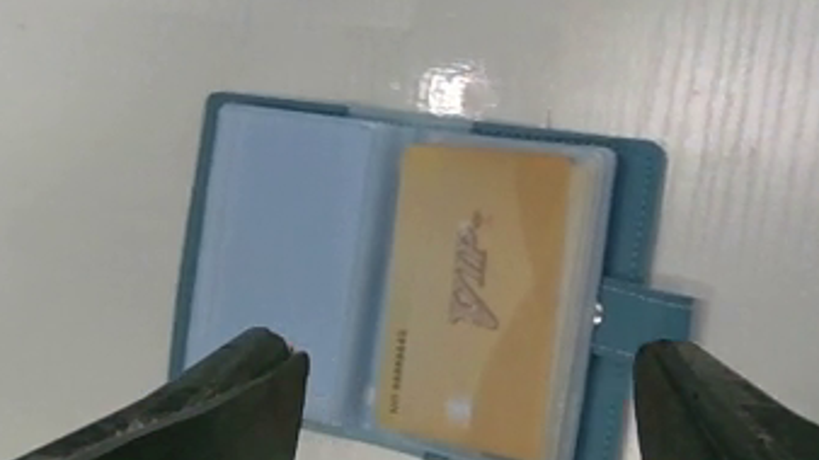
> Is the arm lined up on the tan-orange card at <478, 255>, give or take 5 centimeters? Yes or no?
no
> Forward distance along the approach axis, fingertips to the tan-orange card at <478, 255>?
9.2 centimeters
